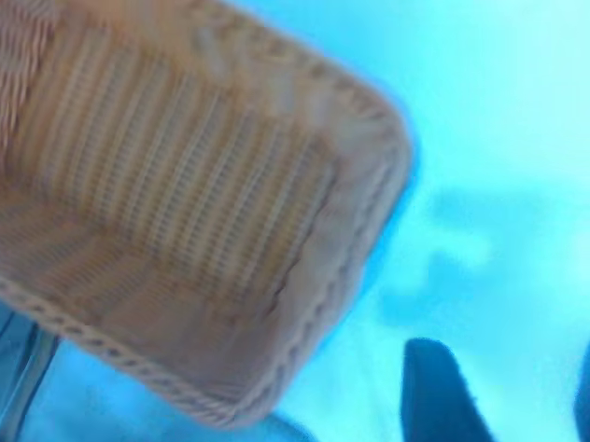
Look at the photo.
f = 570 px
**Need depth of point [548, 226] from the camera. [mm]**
385 mm or so.

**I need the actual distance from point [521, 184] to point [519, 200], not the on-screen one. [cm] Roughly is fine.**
It's about 1 cm.

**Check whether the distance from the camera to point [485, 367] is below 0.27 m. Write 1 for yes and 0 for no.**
0

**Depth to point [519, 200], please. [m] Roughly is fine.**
Close to 0.39 m.

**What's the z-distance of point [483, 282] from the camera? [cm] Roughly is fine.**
Its depth is about 39 cm.

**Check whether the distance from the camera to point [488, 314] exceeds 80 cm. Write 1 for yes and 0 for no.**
0

